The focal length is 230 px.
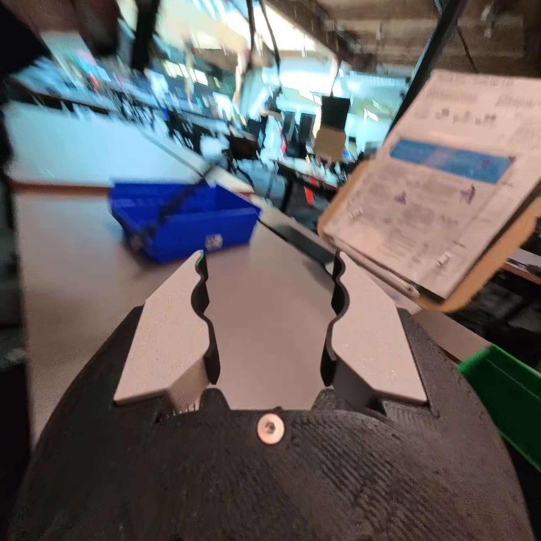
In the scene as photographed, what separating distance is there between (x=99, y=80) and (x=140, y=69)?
240.19 inches

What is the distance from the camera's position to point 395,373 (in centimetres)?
6.5

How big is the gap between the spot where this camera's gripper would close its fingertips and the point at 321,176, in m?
2.163

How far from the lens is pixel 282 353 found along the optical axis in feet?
1.192

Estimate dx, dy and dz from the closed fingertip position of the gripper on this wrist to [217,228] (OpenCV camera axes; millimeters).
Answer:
(-121, -81, 367)

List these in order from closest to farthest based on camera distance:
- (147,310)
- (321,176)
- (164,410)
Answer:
1. (164,410)
2. (147,310)
3. (321,176)

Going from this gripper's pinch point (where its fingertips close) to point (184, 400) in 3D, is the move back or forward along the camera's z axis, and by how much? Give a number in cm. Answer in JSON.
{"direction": "back", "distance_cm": 8.6}

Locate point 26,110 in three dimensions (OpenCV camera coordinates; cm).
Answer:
(-130.1, -85.5, 121.0)

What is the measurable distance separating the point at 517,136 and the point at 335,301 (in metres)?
0.575

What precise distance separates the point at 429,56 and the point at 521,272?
1187 mm

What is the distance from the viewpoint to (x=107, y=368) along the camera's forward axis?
0.065m

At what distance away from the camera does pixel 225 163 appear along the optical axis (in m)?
3.616

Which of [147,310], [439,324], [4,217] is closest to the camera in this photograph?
[147,310]

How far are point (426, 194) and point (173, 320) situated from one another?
1.794 feet

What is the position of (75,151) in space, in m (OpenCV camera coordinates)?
(-0.728, -0.444, 0.846)

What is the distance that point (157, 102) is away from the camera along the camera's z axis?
4310 millimetres

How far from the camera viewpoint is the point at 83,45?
3.961 metres

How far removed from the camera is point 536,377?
31.3 centimetres

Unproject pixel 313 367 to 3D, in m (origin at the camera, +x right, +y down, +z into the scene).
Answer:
(0.067, 0.152, 0.355)

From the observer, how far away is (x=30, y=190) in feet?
1.885

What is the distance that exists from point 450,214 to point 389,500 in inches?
20.85

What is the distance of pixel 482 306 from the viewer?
92.78 inches

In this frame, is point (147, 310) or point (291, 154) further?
point (291, 154)

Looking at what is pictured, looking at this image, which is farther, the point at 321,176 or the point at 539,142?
the point at 321,176

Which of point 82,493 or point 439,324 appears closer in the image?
point 82,493

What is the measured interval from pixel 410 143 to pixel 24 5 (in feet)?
1.997

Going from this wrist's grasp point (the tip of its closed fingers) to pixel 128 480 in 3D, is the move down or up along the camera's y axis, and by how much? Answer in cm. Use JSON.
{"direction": "down", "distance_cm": 5.4}
